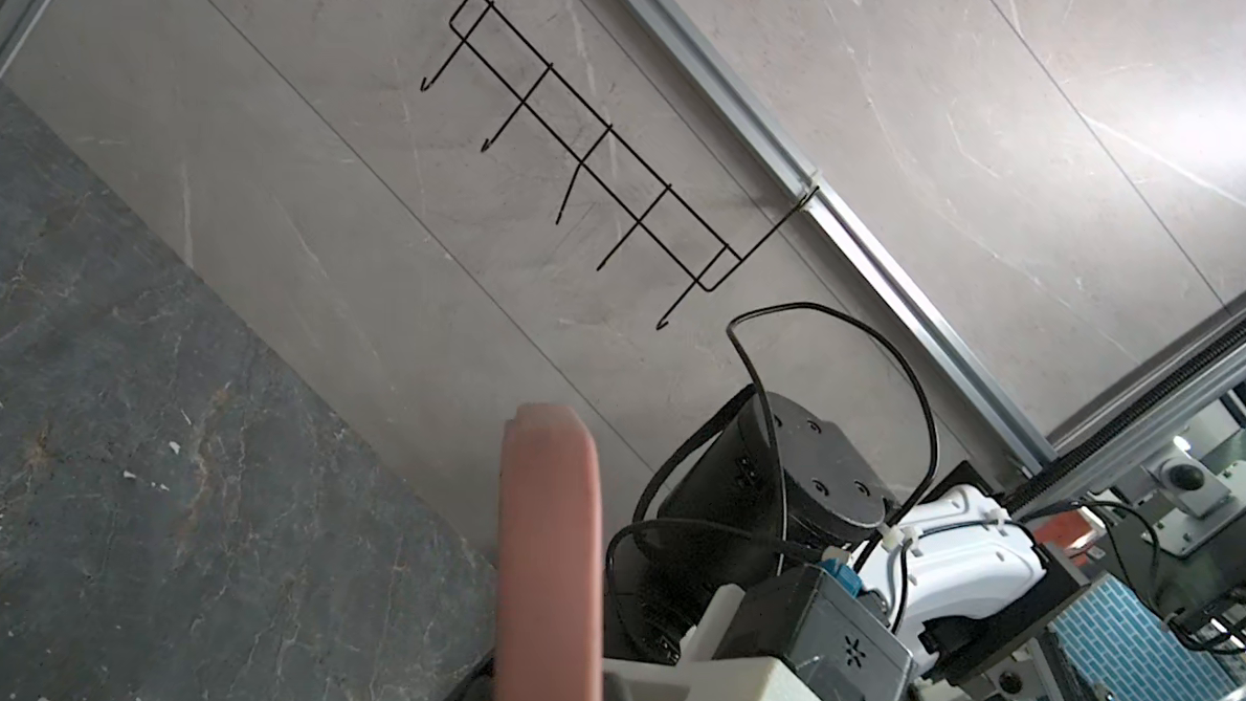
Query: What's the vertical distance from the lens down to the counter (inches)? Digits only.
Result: 15.2
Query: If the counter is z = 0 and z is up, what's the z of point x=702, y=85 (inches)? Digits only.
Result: 18.0
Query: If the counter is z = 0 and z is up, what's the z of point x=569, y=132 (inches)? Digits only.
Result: 13.5
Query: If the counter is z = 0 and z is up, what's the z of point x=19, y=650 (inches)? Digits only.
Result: 0.0
